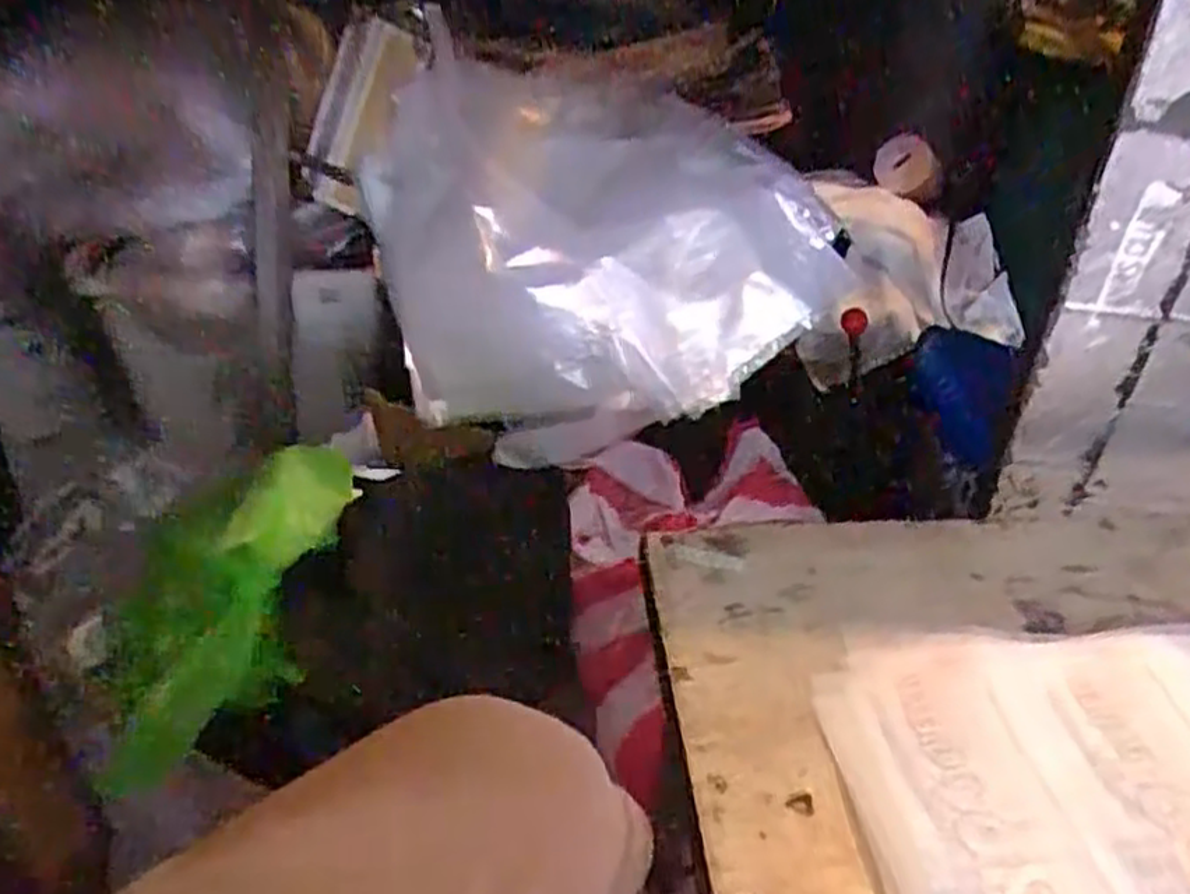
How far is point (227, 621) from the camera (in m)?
0.678
